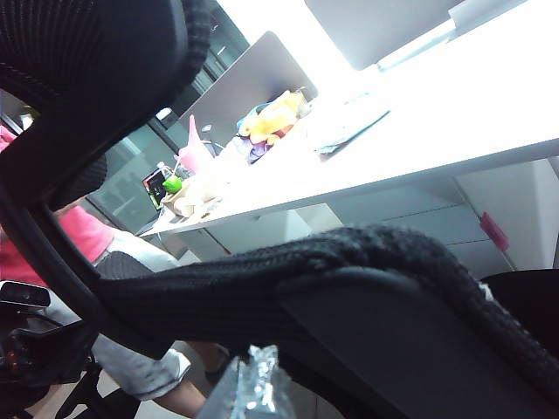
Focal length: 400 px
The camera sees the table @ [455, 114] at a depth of 67.0 centimetres.
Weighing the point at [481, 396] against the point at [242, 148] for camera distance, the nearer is the point at [481, 396].
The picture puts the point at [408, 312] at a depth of 9.5 centimetres.
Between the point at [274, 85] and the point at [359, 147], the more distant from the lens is the point at [274, 85].
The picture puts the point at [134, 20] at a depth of 15.1 centimetres.
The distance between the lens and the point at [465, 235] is 101.7 centimetres.
